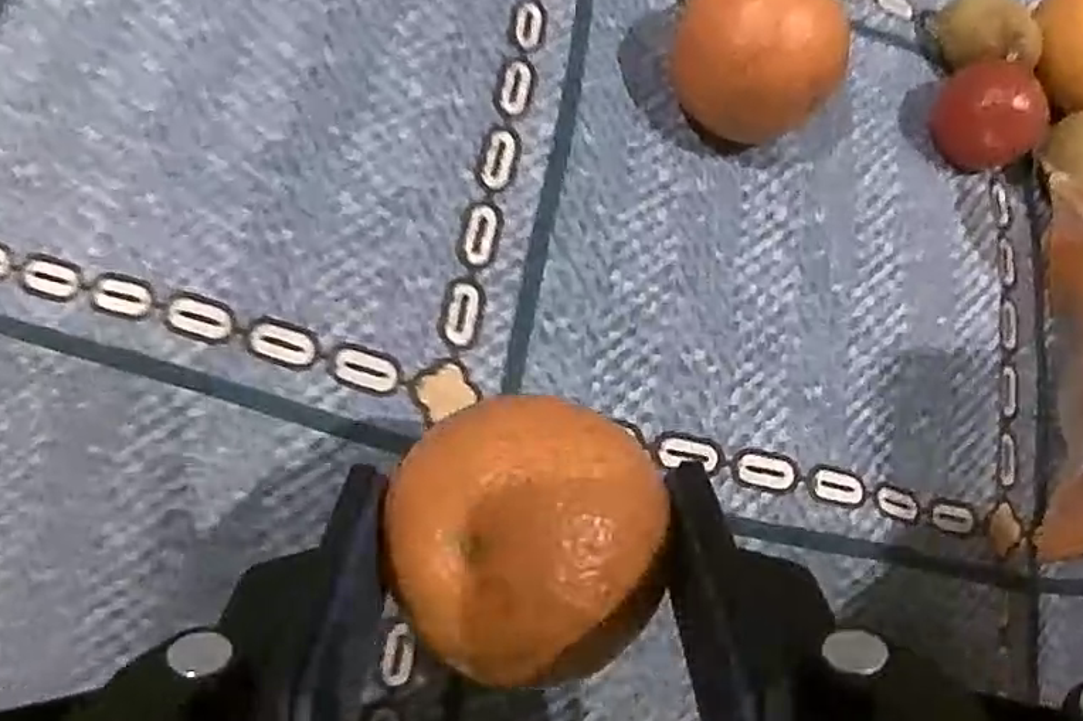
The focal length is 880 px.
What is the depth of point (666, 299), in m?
0.172
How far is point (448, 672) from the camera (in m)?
0.143
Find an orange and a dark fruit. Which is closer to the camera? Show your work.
Orange: pixel (522, 509), depth ≈ 10.2 cm
Dark fruit: pixel (987, 119), depth ≈ 18.4 cm
Compare the depths: 10.2 < 18.4
Closer to the camera: orange
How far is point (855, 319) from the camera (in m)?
0.179
